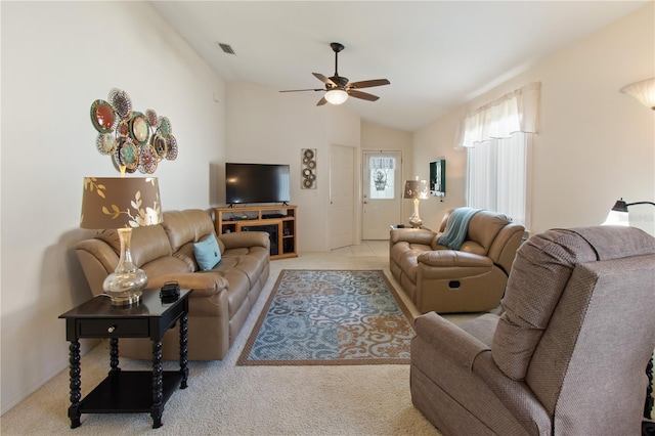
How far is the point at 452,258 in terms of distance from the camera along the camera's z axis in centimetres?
311

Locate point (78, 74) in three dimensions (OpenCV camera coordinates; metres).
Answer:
(-1.87, -1.08, 2.45)

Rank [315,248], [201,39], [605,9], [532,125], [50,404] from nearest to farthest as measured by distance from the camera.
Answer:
[50,404] → [605,9] → [532,125] → [201,39] → [315,248]

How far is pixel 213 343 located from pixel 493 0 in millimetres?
3187

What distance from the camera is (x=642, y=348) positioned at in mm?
1258

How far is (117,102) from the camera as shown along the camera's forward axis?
286cm

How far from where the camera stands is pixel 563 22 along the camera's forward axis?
8.40 feet

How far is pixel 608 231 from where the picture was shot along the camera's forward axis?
4.05 ft

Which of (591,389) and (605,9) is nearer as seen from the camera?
(591,389)

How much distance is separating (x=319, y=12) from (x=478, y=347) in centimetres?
306

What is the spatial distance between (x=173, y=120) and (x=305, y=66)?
6.31 feet

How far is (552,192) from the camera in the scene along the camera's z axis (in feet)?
10.5

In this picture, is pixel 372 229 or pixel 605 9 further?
pixel 372 229

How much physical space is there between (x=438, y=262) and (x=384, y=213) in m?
4.63

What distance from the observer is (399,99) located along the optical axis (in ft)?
17.5

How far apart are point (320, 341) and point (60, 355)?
72.8 inches

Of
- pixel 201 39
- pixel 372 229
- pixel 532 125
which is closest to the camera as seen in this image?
pixel 532 125

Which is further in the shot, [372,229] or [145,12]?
[372,229]

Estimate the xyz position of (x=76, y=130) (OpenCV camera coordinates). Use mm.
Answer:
(-1864, -649, 2422)

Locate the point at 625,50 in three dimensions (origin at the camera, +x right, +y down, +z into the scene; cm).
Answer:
(219, -123, 239)

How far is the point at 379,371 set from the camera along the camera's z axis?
7.32 feet

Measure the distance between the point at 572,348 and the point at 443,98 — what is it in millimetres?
4515

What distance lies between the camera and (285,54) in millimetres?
4273
